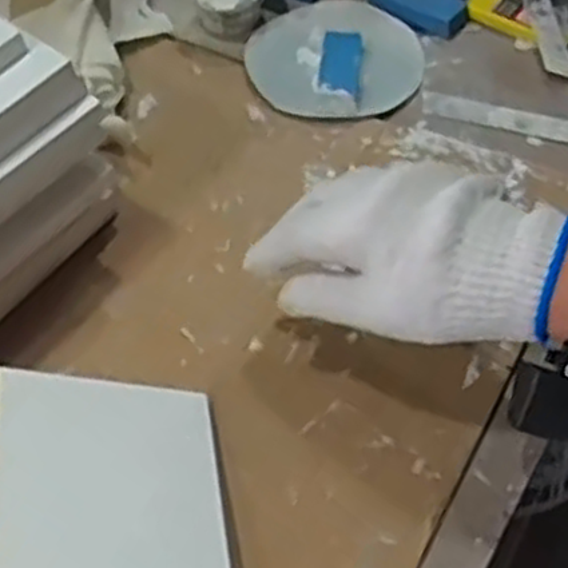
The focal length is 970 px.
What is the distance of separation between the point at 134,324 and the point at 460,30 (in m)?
0.309

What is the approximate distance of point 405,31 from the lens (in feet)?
2.181

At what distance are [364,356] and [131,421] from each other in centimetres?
12.6

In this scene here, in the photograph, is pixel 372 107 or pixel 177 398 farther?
pixel 372 107

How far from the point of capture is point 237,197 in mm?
583

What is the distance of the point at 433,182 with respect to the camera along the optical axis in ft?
1.403

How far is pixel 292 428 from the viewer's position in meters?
0.490

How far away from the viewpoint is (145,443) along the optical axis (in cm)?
46.2

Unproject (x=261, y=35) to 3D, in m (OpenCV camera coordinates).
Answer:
(-0.016, -0.172, 0.664)

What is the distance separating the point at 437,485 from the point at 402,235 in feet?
0.425

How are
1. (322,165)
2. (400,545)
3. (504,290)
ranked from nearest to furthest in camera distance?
(504,290) → (400,545) → (322,165)

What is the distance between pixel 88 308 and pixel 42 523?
157mm

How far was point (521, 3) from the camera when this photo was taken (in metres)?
0.658

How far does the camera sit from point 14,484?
419mm

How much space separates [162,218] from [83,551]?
225mm

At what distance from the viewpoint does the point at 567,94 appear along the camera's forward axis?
615mm

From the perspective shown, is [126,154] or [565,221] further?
[126,154]

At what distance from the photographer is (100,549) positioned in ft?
1.353

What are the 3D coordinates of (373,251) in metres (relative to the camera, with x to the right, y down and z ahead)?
(0.039, -0.014, 0.422)

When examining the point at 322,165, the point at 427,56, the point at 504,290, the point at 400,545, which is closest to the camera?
the point at 504,290

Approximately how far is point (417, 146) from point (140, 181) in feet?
0.565

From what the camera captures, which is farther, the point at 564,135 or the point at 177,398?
the point at 564,135

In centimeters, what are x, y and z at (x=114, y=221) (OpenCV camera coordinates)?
(-10.1, -3.8, 57.9)
